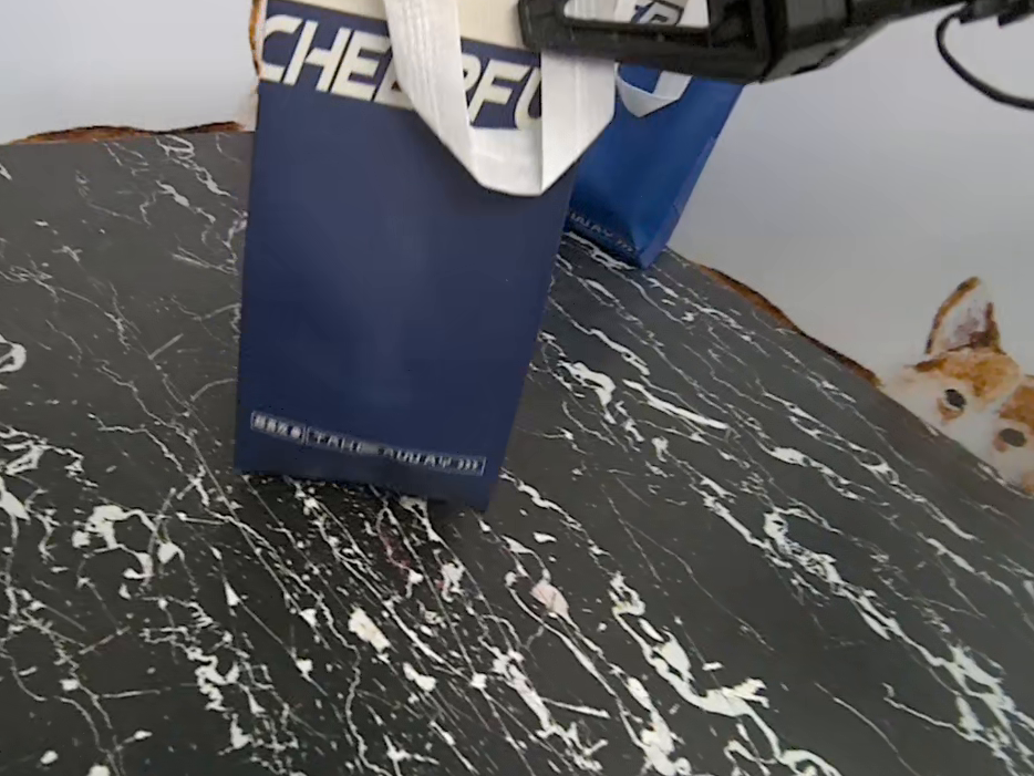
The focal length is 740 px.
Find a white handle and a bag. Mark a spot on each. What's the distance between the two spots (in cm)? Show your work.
White handle: pixel (515, 159), depth ≈ 26.1 cm
Bag: pixel (426, 132), depth ≈ 26.1 cm
Gap across the image ≈ 3.2 cm
Depth gap = 26.1 − 26.1 = 0.0 cm
Total distance = √(gap across the image² + depth gap²) = √(3.2² + 0.0²) = 3.2 cm
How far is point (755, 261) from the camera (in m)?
0.696
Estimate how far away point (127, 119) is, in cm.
56.9
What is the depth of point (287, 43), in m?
0.249
